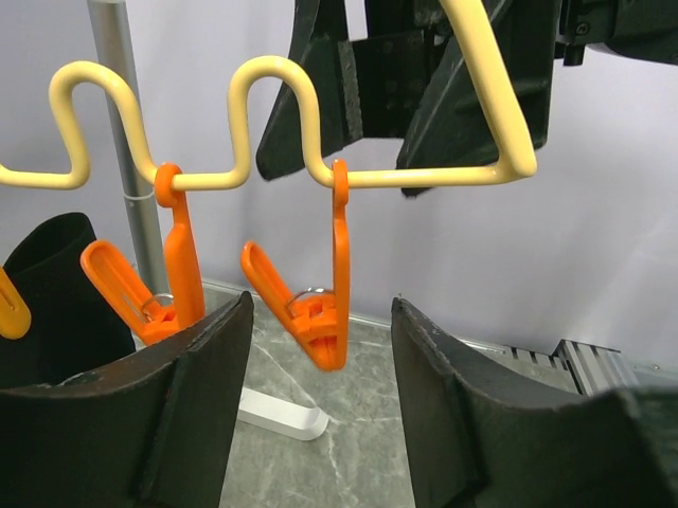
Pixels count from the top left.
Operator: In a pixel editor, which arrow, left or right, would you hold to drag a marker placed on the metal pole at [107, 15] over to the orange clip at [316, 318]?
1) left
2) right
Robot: 2)
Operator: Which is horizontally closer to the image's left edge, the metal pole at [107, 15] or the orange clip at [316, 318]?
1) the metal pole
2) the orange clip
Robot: 1)
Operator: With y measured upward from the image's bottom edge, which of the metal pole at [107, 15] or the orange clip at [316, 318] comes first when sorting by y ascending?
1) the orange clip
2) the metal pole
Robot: 1)
